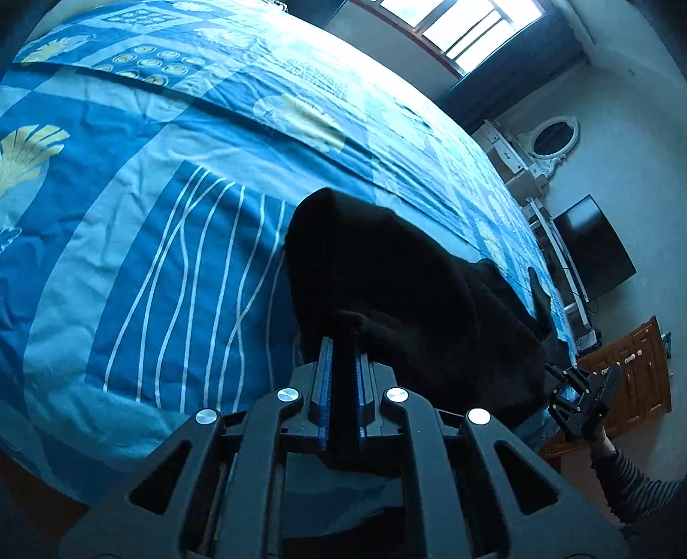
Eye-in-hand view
Estimate depth: the spot at (x=322, y=385).
0.08 m.
Give me the depth of the spot at (x=147, y=199).
0.13 m.
What's the range from the camera to the spot at (x=449, y=113)?
2.50 m.
The spot at (x=518, y=119) or the spot at (x=285, y=296), farther from camera?
The spot at (x=518, y=119).
I need the actual distance from the spot at (x=147, y=199) to the spot at (x=450, y=109), not the on-screen one.
3.30 m.
How far off is the spot at (x=436, y=82) from whoever took this picture?
2.30 m.
